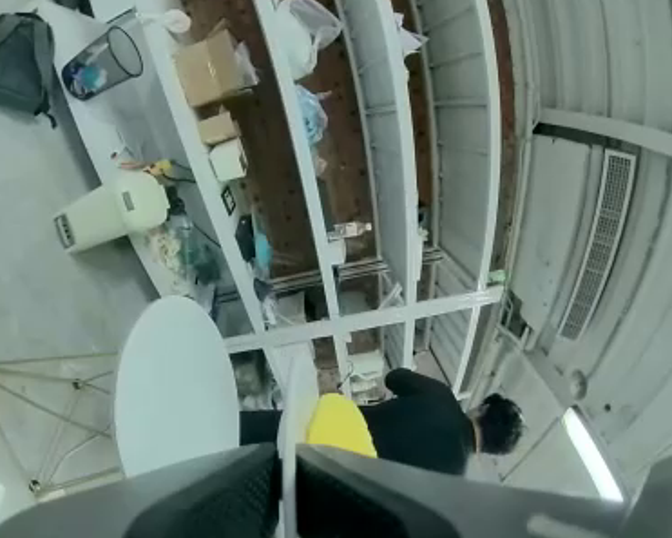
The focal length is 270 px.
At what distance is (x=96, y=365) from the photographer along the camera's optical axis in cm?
76.6

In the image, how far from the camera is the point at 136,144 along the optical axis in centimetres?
111.5

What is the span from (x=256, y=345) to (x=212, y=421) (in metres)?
0.89

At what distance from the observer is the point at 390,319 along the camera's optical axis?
146.3 centimetres

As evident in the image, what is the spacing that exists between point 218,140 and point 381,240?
1.15m

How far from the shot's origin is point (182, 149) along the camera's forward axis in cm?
138.9

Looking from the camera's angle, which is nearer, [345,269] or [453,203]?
[453,203]

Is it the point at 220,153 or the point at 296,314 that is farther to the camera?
the point at 296,314

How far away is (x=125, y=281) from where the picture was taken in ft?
3.52

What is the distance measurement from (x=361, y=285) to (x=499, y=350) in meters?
1.45

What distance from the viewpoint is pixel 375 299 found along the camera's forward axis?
6.853ft

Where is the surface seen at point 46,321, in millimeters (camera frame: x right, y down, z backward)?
(-964, 153, -590)

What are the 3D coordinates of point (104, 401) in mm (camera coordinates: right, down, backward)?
(-878, 504, -734)

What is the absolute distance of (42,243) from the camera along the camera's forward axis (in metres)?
0.64

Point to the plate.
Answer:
(290, 401)

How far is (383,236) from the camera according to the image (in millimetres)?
1753

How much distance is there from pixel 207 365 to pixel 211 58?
1062mm

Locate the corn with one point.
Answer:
(341,422)

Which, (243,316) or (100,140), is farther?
(243,316)
